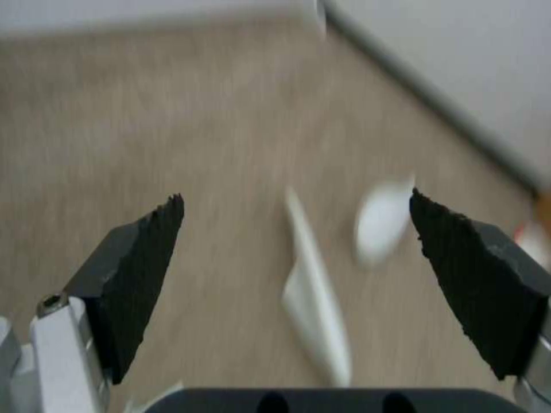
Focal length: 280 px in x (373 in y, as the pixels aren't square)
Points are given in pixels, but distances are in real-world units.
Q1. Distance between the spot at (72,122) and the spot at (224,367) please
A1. around 37.5 centimeters

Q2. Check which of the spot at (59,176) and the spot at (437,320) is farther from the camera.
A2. the spot at (437,320)

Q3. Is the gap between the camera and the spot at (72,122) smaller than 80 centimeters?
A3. yes

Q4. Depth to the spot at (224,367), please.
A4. around 34.0 centimeters

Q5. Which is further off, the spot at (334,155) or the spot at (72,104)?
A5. the spot at (334,155)

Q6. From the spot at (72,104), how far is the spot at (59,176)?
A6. around 12.3 centimeters

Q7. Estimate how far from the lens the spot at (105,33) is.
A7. around 57.7 centimeters

